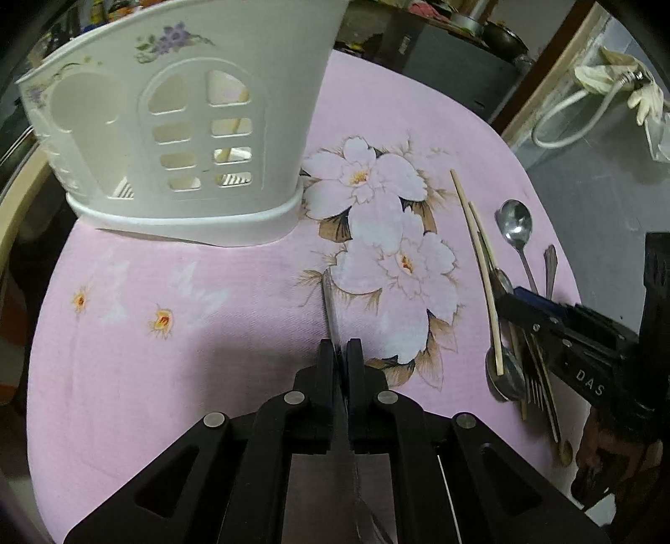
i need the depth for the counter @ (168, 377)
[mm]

99 millimeters.

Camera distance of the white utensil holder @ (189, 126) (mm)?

67 millimeters.

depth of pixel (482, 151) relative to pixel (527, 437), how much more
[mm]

137 millimeters.

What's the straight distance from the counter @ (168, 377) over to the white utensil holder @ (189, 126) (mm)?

110 millimeters.

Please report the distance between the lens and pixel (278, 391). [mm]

111 millimeters.

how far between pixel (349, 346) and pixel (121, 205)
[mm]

138 millimeters.

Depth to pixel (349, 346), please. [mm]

110 millimeters.

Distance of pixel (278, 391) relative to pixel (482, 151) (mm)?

347 millimeters.

